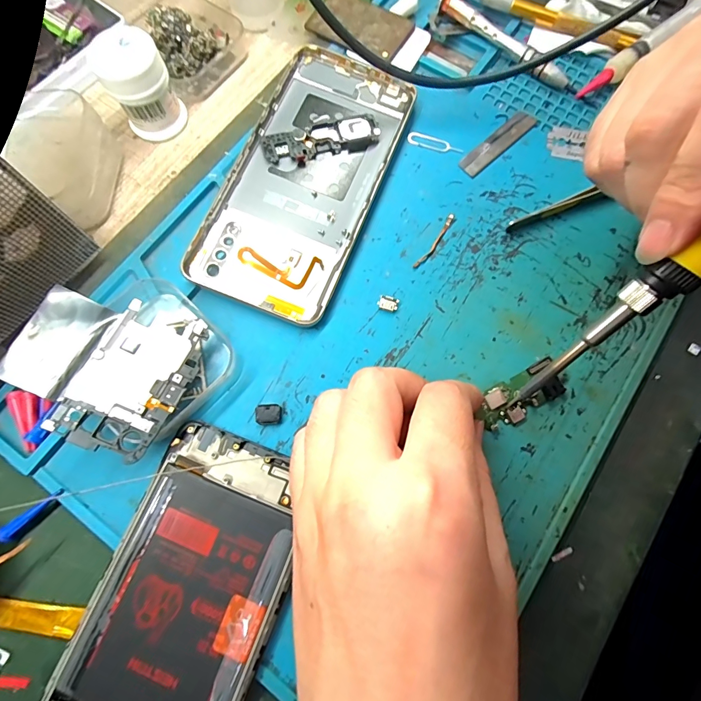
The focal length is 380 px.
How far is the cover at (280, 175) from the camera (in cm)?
21.0
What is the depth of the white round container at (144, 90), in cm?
21.2
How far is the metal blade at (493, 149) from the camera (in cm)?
22.1
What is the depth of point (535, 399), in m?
0.18
